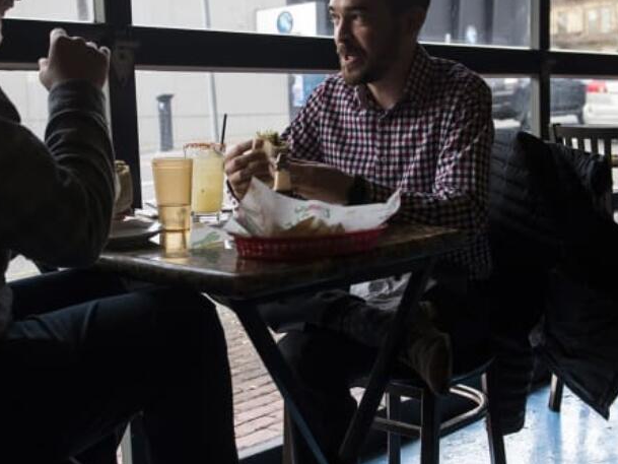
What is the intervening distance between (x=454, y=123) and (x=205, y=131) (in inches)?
28.3

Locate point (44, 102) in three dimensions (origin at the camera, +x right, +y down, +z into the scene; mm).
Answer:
(-619, -303, 2139)

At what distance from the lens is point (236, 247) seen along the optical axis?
142cm

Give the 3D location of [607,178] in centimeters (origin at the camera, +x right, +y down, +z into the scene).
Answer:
(73, -13, 229)

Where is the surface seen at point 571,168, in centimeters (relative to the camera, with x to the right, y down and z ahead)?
(60, -15, 214)

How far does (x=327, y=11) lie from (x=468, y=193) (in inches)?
44.5

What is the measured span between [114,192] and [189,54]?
1082 mm

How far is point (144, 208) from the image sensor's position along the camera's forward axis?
84.8 inches

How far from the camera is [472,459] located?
2.78 m

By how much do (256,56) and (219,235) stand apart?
3.12ft

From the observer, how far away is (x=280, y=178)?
1.73 meters

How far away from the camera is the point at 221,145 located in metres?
1.82

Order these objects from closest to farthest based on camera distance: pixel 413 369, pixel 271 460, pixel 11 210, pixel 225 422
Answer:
pixel 11 210 < pixel 225 422 < pixel 413 369 < pixel 271 460

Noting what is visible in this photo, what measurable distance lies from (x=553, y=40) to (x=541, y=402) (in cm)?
148

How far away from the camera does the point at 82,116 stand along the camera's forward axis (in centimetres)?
133

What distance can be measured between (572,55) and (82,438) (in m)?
2.97

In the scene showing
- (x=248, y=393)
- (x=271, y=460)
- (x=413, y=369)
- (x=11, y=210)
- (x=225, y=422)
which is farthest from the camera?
(x=248, y=393)

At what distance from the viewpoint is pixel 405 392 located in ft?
7.01

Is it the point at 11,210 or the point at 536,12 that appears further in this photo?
the point at 536,12

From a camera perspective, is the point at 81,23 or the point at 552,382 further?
the point at 552,382

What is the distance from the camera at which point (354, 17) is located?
82.0 inches

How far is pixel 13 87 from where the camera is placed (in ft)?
6.82

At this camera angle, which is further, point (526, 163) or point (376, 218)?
point (526, 163)
